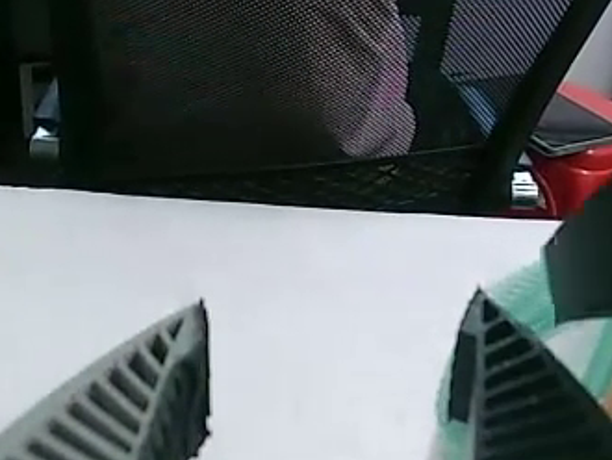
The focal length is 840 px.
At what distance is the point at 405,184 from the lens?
0.86 m

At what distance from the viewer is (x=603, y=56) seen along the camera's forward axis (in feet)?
8.29

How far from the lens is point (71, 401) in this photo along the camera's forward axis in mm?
102

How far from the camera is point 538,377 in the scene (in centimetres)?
10.4

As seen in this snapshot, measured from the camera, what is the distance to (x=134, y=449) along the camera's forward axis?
0.10 m

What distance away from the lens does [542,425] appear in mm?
96

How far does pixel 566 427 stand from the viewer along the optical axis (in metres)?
0.10

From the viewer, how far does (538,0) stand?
2.383 feet

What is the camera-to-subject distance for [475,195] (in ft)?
2.87
